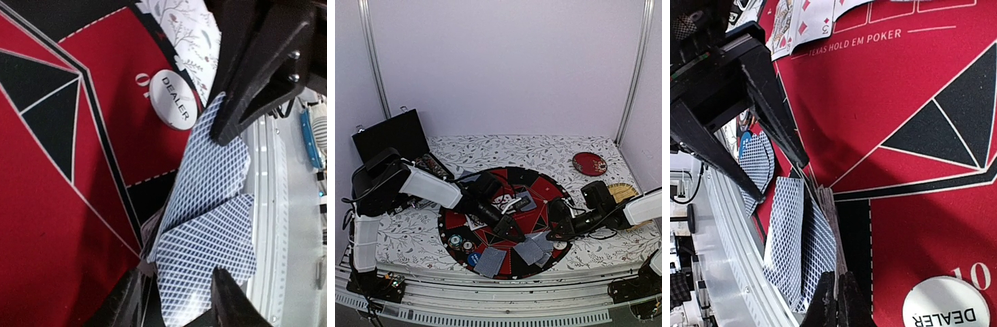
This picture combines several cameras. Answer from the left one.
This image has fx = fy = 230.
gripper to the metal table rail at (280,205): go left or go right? Right!
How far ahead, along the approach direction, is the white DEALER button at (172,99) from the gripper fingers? It's 10 centimetres.
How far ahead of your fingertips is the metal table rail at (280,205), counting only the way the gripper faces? Estimated 18 centimetres.
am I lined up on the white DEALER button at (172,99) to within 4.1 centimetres No
